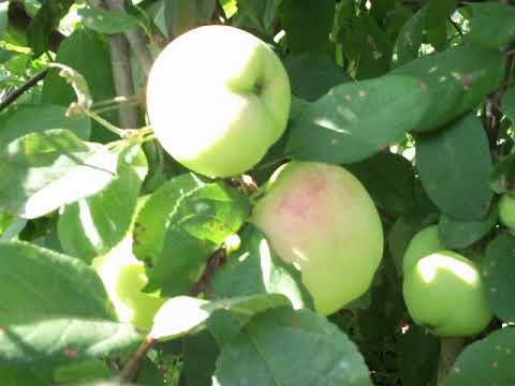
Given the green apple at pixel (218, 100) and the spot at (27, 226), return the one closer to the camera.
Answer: the green apple at pixel (218, 100)
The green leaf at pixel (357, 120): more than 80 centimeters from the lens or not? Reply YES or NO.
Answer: NO
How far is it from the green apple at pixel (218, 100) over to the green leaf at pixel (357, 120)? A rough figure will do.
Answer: 8 centimeters
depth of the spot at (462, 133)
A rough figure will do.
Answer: 71 centimeters
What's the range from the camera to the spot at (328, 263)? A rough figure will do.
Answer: 56 centimeters
